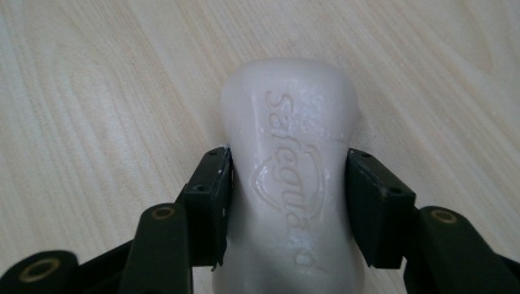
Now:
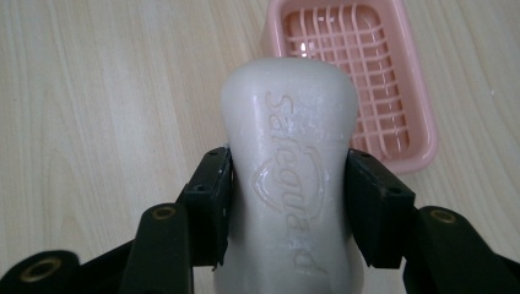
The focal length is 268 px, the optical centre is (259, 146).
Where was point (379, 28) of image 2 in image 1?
out of view
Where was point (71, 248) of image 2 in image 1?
[44, 19]
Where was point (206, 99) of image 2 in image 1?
out of view
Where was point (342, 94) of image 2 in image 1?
moved
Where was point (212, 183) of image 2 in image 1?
on the gripper
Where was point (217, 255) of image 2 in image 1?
on the gripper
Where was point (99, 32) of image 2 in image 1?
out of view
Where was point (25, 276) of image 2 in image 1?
on the gripper
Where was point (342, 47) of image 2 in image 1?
out of view
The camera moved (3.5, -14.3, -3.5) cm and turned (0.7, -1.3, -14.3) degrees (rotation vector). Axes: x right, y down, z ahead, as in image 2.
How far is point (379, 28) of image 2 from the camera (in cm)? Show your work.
In image 1: out of view, so can't triangulate
Depth ≈ 17.2 cm
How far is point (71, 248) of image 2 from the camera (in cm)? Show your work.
In image 1: (44, 19)
Lens distortion: small
Corrected for the turn = (44, 19) rotated by (-0.7, 1.3, 14.3) degrees = (92, -22)
Shift in y = -22 - 248 = -270 px
Pixels from centre = -22 - 146 = -168 px
Depth = (focal length * move down - pixels from centre * move ahead) / shift = (268 * (-14.3) - (-168) * (-3.5)) / (-270) = (-3832.4 - 588) / (-270) = -4420.4 / (-270) = 16.4 cm
